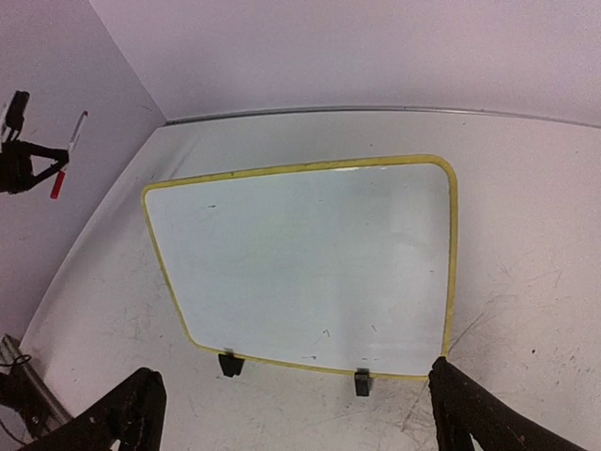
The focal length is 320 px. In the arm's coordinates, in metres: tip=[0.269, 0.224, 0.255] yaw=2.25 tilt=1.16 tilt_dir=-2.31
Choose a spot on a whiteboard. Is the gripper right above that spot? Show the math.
Whiteboard: pixel (314, 267)
Where the gripper would land: (380, 423)
Offset right in the picture ≈ -0.028 m
Offset up in the picture ≈ 0.126 m
Picture right, in the arm's axes = (cos(yaw), sin(yaw)) = (cos(2.25), sin(2.25)) = (-0.628, 0.778)
Picture up, in the arm's axes = (-sin(yaw), cos(yaw)) = (-0.778, -0.628)
Move = offset right × picture right + offset up × picture up = -0.028 × (-0.628, 0.778) + 0.126 × (-0.778, -0.628) = (-0.080, -0.101) m
Target = tip + move = (0.269, 0.224) + (-0.080, -0.101) = (0.189, 0.123) m
Distance to move = √((-0.080)² + (-0.101)²) = 0.129 m
Lined up (within 0.02 m)? 0.129 ≥ 0.02, so no
